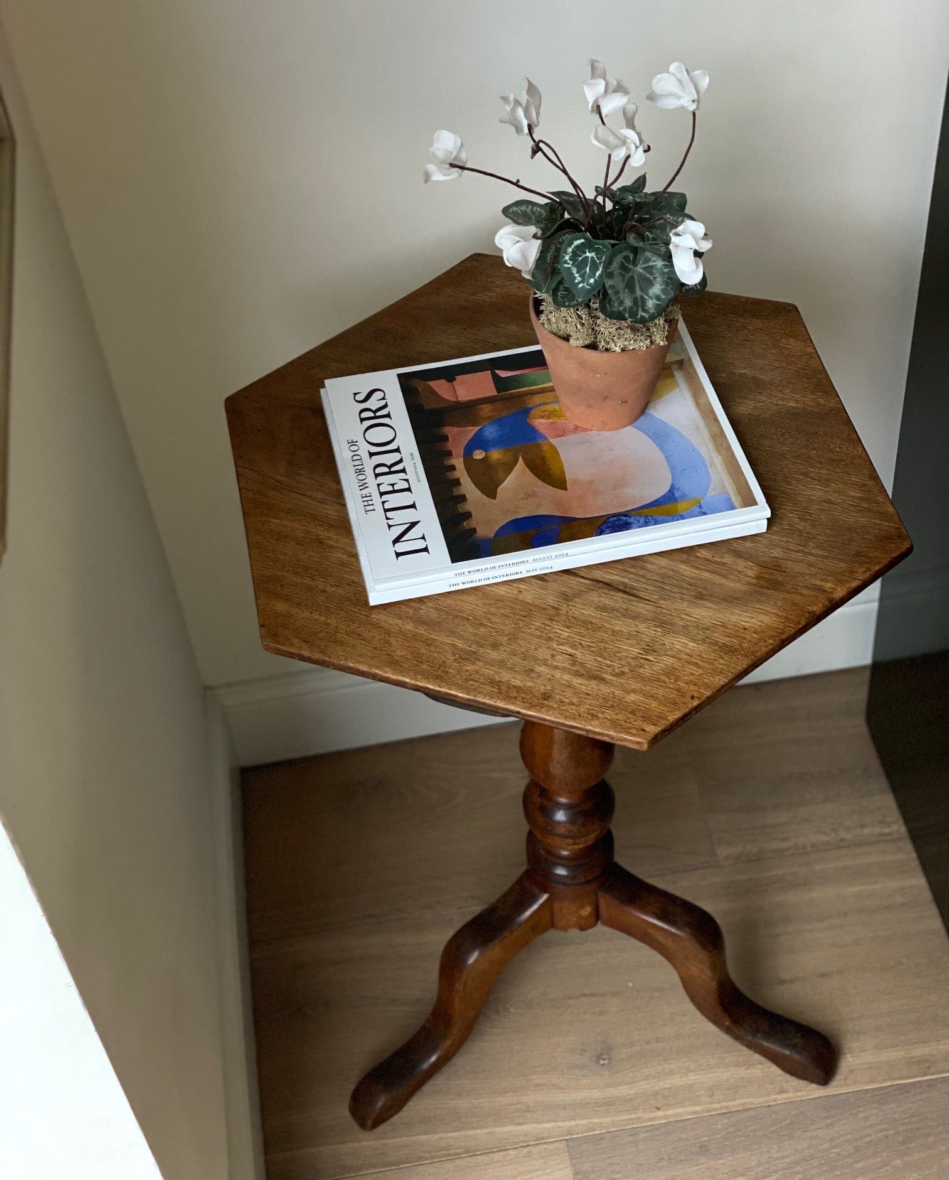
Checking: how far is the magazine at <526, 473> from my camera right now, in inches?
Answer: Somewhere near 53.2 inches.
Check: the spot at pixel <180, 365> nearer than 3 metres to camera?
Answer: yes
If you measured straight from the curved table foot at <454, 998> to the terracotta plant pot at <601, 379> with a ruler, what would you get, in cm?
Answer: The distance is about 60.5 centimetres.
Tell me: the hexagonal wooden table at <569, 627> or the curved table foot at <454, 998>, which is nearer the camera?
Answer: It's the hexagonal wooden table.
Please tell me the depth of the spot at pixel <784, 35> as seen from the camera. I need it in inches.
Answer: Close to 60.2 inches.
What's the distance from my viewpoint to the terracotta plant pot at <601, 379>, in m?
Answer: 1.337 metres.
